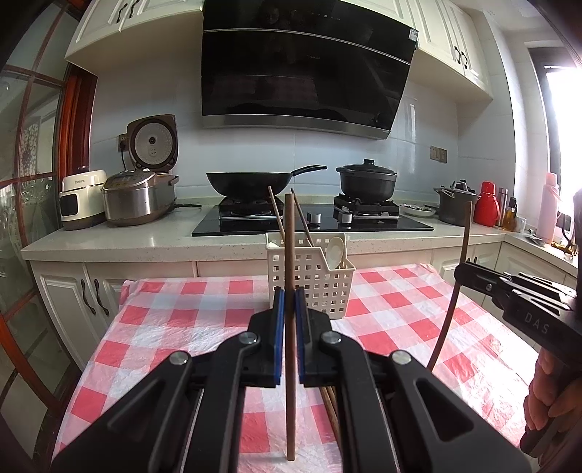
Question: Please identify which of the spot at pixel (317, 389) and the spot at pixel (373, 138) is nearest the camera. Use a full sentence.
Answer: In the depth comparison of the spot at pixel (317, 389) and the spot at pixel (373, 138), the closer one is the spot at pixel (317, 389).

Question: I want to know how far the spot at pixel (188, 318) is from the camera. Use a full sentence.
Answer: The spot at pixel (188, 318) is at a depth of 15.1 inches.

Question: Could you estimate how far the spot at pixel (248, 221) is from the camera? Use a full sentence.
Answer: The spot at pixel (248, 221) has a depth from the camera of 27.4 inches.

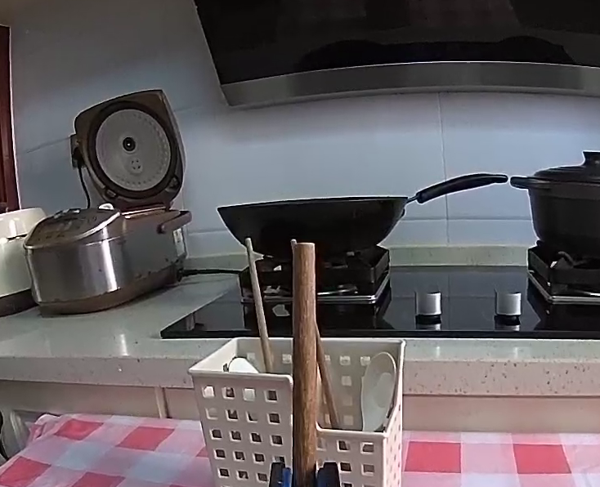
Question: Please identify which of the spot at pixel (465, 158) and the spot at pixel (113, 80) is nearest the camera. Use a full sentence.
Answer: In the depth comparison of the spot at pixel (465, 158) and the spot at pixel (113, 80), the closer one is the spot at pixel (465, 158).

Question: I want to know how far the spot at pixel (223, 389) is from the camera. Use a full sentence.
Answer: The spot at pixel (223, 389) is at a depth of 14.0 inches.

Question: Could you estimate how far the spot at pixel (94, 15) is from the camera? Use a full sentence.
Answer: The spot at pixel (94, 15) has a depth from the camera of 47.4 inches.

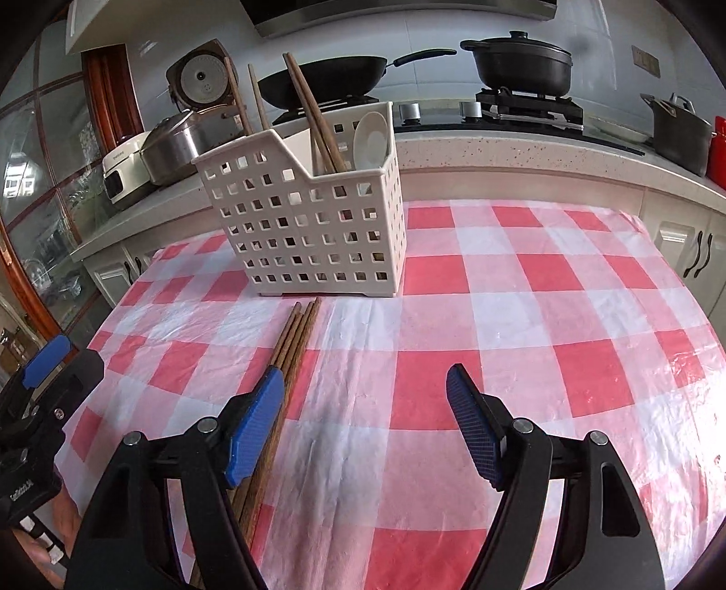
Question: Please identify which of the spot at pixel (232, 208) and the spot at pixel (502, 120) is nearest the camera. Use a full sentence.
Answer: In the depth comparison of the spot at pixel (232, 208) and the spot at pixel (502, 120), the closer one is the spot at pixel (232, 208).

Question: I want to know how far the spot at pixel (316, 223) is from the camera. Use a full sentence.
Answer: The spot at pixel (316, 223) is at a depth of 7.7 inches.

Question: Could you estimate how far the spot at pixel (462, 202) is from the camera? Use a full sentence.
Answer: The spot at pixel (462, 202) has a depth from the camera of 13.8 inches.

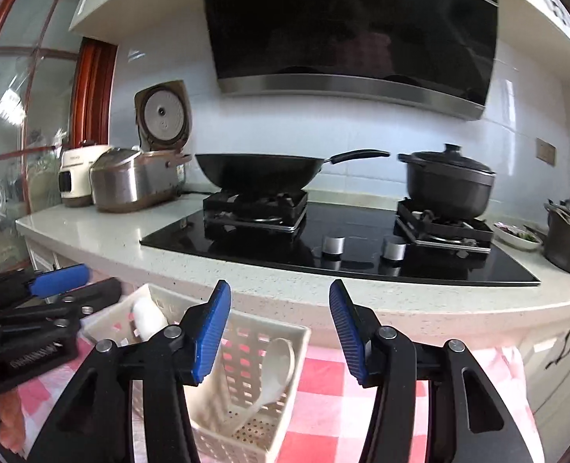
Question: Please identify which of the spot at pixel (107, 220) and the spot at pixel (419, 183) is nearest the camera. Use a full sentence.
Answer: In the depth comparison of the spot at pixel (107, 220) and the spot at pixel (419, 183), the closer one is the spot at pixel (419, 183).

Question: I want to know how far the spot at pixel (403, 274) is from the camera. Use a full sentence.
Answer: The spot at pixel (403, 274) is at a depth of 13.1 inches.

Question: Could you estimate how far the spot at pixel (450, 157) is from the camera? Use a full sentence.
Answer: The spot at pixel (450, 157) has a depth from the camera of 16.1 inches.

